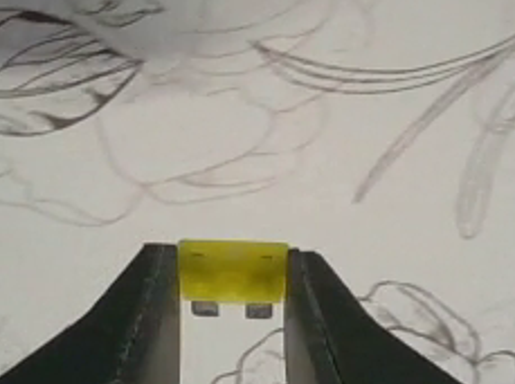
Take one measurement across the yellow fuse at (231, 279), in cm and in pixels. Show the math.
Actual size ≈ 1.0 cm
Endpoints: (230, 301), (233, 240)
Apparent size = sqrt((233 - 230)^2 + (301 - 240)^2) = 61 px
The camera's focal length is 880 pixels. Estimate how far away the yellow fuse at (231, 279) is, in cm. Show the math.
Distance from the camera = focal length * actual size / apparent size = 880 * 1.0 / 61 = 14.4 cm
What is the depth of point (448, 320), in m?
0.23
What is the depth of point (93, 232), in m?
0.20
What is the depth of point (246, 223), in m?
0.21
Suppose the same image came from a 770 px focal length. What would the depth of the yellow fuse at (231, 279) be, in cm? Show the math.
Distance from the camera = focal length * actual size / apparent size = 770 * 1.0 / 61 = 12.6 cm
